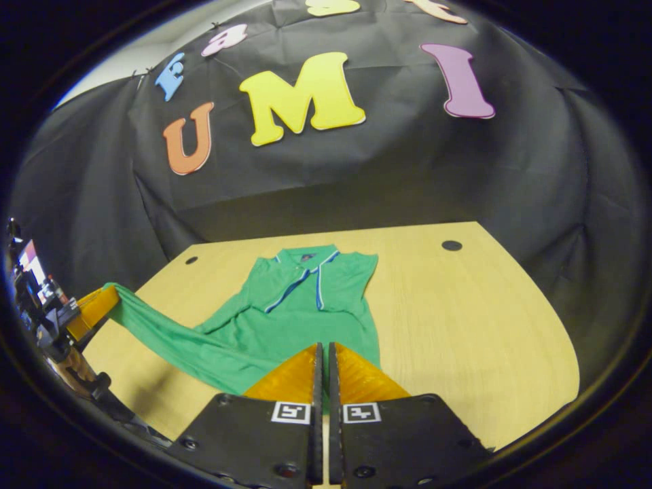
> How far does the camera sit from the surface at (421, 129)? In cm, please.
The distance from the camera to the surface at (421, 129) is 45.2 cm.
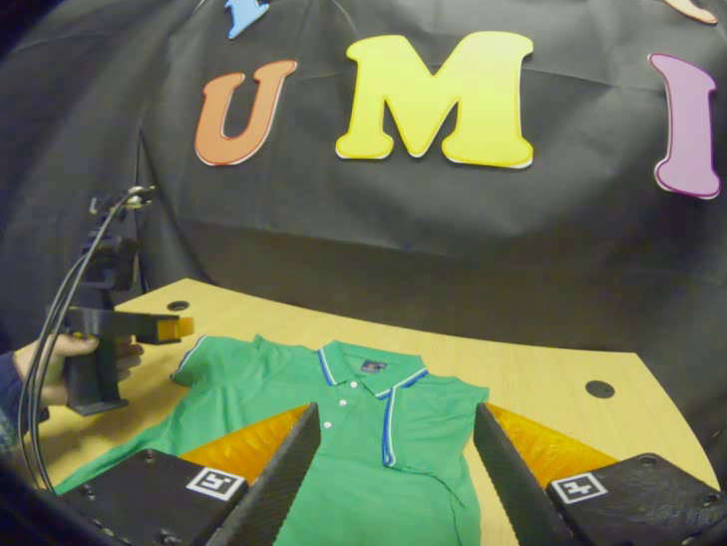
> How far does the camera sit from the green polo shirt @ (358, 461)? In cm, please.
The distance from the camera to the green polo shirt @ (358, 461) is 29.8 cm.
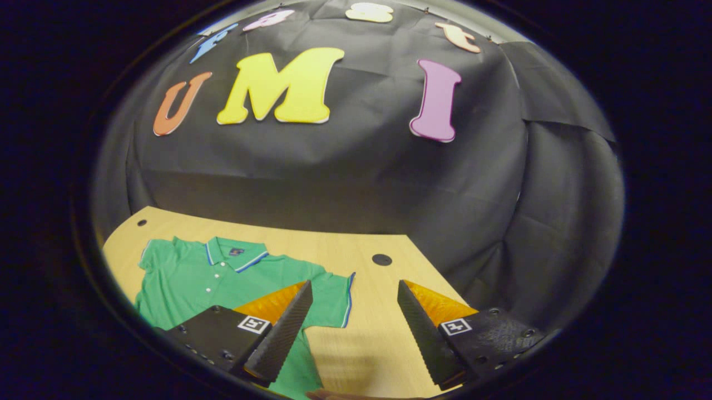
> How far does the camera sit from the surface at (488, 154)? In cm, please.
The distance from the camera to the surface at (488, 154) is 46.5 cm.
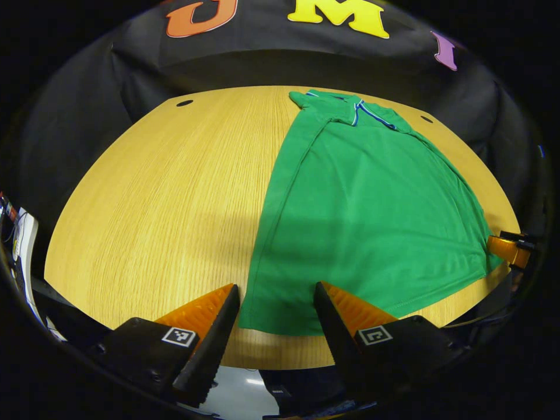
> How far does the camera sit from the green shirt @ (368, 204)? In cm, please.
The distance from the camera to the green shirt @ (368, 204) is 19.0 cm.
